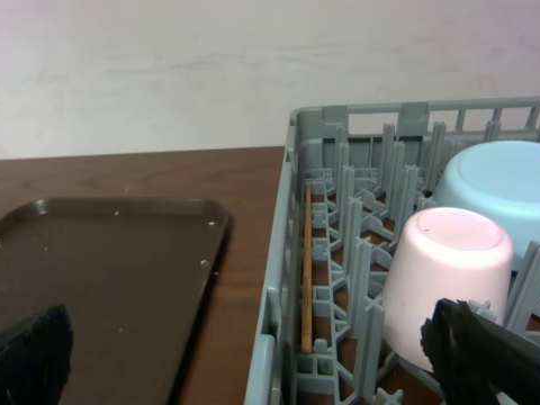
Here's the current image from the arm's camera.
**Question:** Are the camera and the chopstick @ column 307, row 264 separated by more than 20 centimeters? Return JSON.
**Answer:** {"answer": true}

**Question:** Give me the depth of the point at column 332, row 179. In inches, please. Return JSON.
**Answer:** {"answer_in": 18.7}

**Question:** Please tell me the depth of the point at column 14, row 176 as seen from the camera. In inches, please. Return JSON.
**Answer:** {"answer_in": 23.4}

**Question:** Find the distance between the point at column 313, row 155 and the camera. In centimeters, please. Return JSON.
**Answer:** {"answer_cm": 48.9}

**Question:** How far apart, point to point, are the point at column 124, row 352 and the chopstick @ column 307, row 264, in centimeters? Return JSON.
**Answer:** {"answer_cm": 17.2}

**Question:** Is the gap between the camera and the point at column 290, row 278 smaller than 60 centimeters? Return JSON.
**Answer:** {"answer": true}

